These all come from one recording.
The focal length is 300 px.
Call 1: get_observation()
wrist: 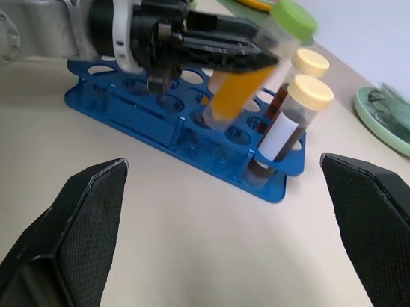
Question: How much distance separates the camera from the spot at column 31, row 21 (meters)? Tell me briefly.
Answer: I'd estimate 0.197 meters.

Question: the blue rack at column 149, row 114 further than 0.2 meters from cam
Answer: yes

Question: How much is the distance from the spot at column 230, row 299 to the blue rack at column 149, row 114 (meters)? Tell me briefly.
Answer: My estimate is 0.166 meters.

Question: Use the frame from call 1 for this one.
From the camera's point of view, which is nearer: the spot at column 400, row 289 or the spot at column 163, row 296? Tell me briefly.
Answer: I'd say the spot at column 400, row 289.

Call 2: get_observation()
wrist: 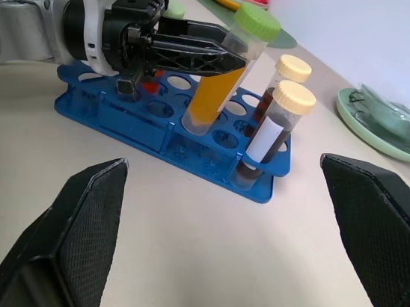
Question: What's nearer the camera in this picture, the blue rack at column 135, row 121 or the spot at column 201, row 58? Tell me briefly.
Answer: Pretty sure it's the spot at column 201, row 58.

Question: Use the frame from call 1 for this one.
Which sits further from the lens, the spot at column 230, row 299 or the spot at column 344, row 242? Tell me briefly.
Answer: The spot at column 230, row 299 sits farther back.

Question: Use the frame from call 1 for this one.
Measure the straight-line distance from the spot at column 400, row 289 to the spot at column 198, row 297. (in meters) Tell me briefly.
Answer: About 0.164 meters apart.

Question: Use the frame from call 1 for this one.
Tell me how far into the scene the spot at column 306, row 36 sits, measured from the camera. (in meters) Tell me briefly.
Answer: About 0.216 meters.

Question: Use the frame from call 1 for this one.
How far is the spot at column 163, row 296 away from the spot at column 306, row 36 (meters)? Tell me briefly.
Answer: My estimate is 0.208 meters.

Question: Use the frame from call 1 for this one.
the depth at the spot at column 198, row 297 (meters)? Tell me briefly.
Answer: It's 0.206 meters away.

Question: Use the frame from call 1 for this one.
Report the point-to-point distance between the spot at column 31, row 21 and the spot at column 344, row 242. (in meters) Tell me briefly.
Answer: My estimate is 0.226 meters.

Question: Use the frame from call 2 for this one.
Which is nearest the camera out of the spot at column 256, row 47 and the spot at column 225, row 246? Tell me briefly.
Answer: The spot at column 256, row 47 sits closer.

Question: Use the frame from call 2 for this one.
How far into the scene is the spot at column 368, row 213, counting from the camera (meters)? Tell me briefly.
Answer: I'd estimate 0.077 meters.

